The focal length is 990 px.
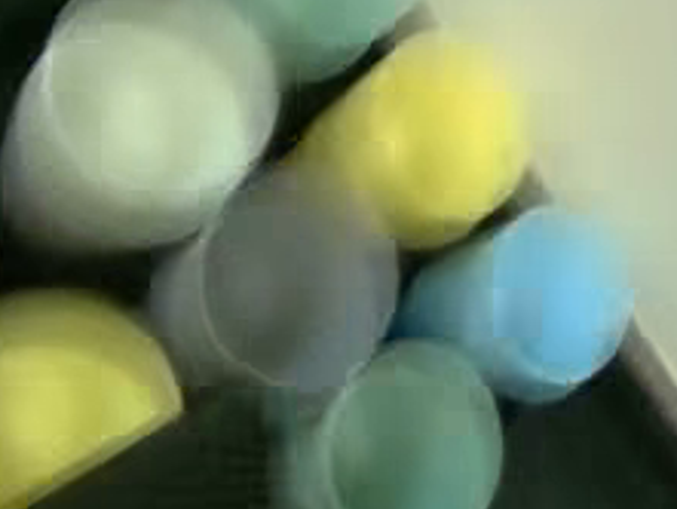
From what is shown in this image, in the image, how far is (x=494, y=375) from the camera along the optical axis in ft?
1.473

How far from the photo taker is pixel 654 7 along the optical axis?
0.409m

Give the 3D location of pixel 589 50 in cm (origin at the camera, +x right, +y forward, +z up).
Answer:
(11.4, 43.8, 9.3)

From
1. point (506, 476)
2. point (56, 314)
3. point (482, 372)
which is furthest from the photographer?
point (506, 476)

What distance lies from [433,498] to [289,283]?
0.107m

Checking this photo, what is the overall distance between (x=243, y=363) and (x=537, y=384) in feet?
0.452

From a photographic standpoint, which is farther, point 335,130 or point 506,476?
point 506,476

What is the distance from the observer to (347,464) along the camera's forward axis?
0.405 m

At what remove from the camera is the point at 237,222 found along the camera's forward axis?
39.9 centimetres

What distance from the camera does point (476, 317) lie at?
444 millimetres

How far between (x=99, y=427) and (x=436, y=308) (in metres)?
0.155

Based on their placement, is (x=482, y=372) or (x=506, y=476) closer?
(x=482, y=372)

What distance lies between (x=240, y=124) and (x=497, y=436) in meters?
0.171

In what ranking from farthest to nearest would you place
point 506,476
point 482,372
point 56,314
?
point 506,476 → point 482,372 → point 56,314

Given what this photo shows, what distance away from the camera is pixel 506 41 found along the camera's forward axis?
463mm

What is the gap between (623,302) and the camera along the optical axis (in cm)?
47.2

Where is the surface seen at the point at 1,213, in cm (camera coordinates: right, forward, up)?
(-12.0, 40.5, 1.7)

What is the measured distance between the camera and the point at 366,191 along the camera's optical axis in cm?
43.4

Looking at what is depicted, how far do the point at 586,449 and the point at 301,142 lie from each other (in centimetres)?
24.4

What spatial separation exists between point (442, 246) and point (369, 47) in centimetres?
9.7

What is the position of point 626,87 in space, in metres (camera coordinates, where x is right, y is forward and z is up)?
(0.130, 0.434, 0.076)

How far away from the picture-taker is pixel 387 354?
42.5 cm
